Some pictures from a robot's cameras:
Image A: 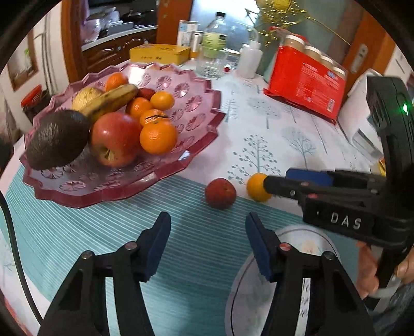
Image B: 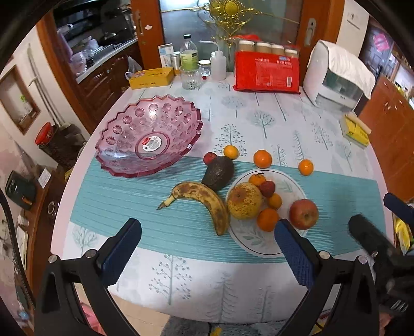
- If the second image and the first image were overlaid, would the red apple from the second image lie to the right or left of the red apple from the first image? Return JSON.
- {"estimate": "right"}
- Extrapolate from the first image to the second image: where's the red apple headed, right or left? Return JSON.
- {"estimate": "right"}
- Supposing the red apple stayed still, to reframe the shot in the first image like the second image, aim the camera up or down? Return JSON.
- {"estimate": "up"}
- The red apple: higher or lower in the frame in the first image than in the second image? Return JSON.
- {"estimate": "higher"}
